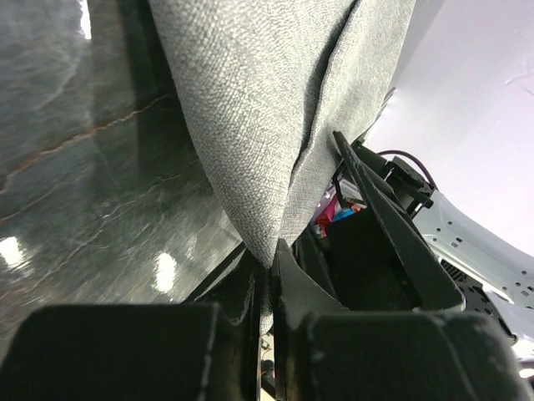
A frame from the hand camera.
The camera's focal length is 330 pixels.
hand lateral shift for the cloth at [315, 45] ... 2 cm right.
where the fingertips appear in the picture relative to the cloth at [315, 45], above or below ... Below.
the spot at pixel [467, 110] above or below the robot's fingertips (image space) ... Above.
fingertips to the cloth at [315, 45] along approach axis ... 7 cm.
